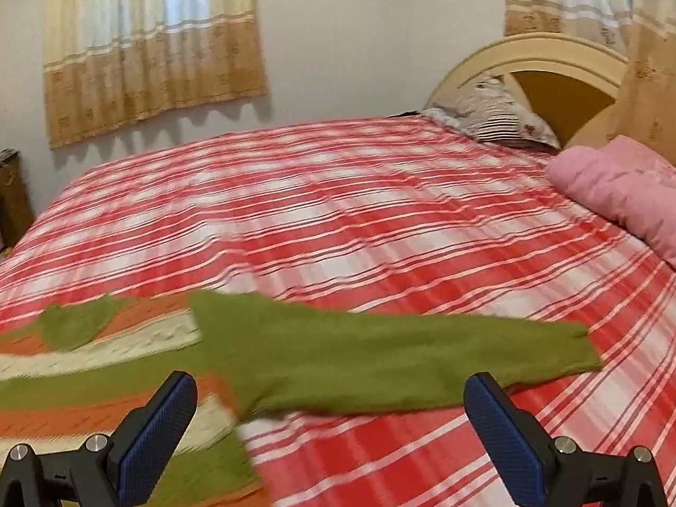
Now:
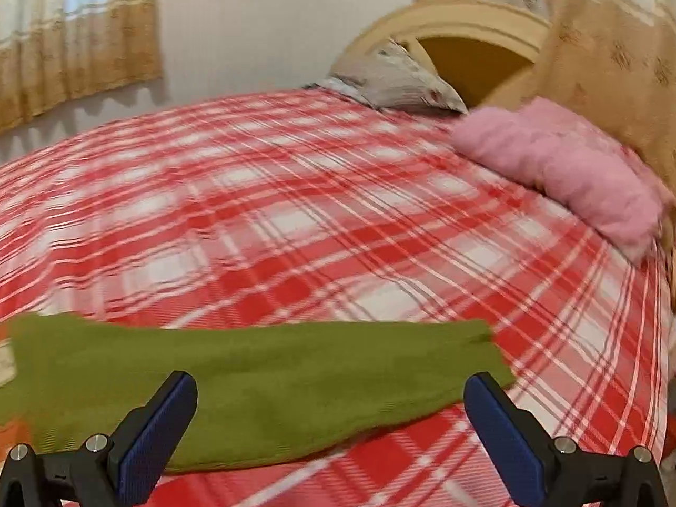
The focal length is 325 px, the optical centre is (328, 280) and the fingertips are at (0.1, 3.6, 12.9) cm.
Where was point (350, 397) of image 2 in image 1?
[500, 364]
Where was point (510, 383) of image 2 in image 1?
[599, 366]
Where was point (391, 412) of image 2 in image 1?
[526, 375]
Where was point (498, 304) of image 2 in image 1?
[590, 314]
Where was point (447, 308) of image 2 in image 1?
[555, 313]
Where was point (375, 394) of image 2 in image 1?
[515, 362]
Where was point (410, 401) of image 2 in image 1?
[536, 369]
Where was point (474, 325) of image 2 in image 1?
[575, 325]
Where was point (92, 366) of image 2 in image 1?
[292, 336]
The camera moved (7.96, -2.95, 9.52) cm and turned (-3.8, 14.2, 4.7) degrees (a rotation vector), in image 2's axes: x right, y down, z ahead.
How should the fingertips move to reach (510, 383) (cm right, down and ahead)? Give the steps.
Same point in image 1: (599, 366)
Lens distortion: too large to triangulate
Estimated depth ≈ 22.1 cm
Right of the camera ≈ 14.5 cm
Down from the camera ≈ 8.2 cm
From the fingertips = (right, down, depth) - fingertips = (14.5, 8.2, 22.1) - (0.1, 3.6, 12.9) = (14.4, 4.6, 9.2) cm
Would closing now pinch that exact spot? no
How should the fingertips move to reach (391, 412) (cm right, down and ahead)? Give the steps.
Same point in image 1: (526, 375)
Lens distortion: too large to triangulate
Estimated depth ≈ 19.8 cm
Right of the camera ≈ 4.1 cm
Down from the camera ≈ 8.6 cm
From the fingertips = (right, down, depth) - fingertips = (4.1, 8.6, 19.8) - (0.1, 3.6, 12.9) = (4.0, 5.0, 6.9) cm
Would closing now pinch that exact spot? no
